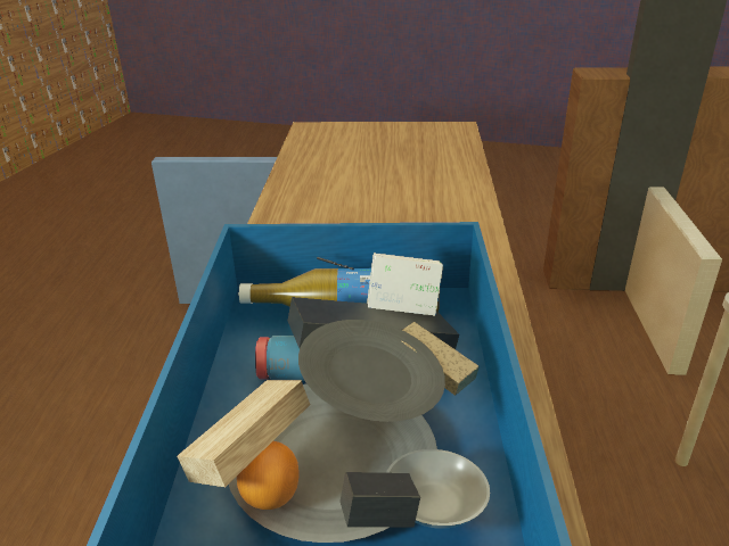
Operator: farther from camera: the block at 379,499 or the bowl at 444,487?
Robot: the bowl
Operator: Camera distance of the box at 404,284, in cm? Roughly is fine.
Robot: approximately 89 cm
Operator: Which has the larger distance to the camera, the point at 281,246 or the plate at 371,370?
Robot: the point at 281,246
Operator: Depth reading at the point at 433,254, in cm? Roughly is fine.
Robot: approximately 104 cm
Operator: closer to camera: the point at 289,255 or the point at 170,478?
Robot: the point at 170,478
Operator: depth of the point at 408,485
[cm] Roughly is fine.
Robot: approximately 62 cm
Operator: What is the distance between the camera and the point at 293,242, in cm? Roughly is fine.
Robot: approximately 104 cm
